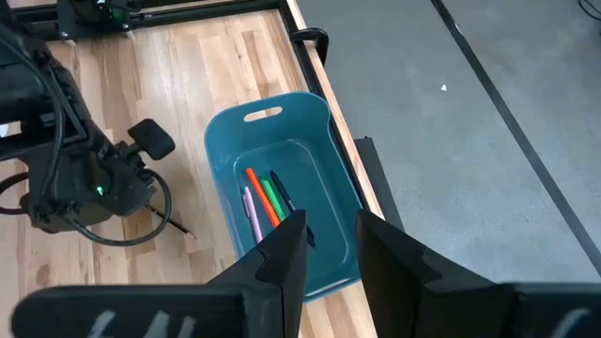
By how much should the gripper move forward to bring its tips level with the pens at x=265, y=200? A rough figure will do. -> 36 cm.
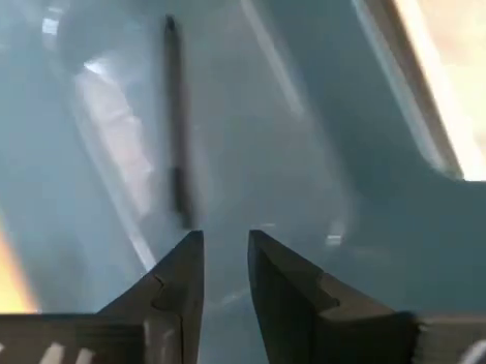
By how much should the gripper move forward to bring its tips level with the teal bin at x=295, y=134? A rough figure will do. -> 15 cm.
